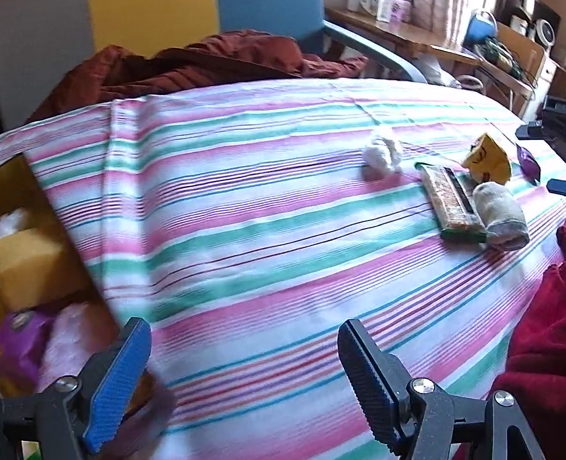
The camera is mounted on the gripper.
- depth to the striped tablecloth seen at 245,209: 26.0 centimetres
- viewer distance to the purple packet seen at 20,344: 12.2 centimetres
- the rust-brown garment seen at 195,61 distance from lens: 48.8 centimetres
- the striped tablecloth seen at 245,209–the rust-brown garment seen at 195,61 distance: 39.2 centimetres
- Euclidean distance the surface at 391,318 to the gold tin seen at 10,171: 36.4 centimetres
